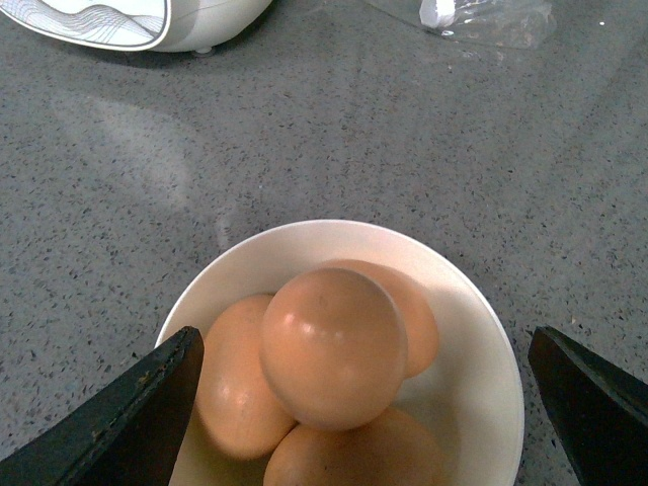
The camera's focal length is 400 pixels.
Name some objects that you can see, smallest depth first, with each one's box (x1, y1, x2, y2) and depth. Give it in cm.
- brown egg: [260, 268, 407, 430], 9.4 cm
- brown egg: [263, 407, 443, 486], 11.7 cm
- brown egg: [195, 295, 296, 460], 12.4 cm
- white bowl: [156, 220, 523, 486], 13.9 cm
- brown egg: [323, 259, 439, 378], 14.8 cm

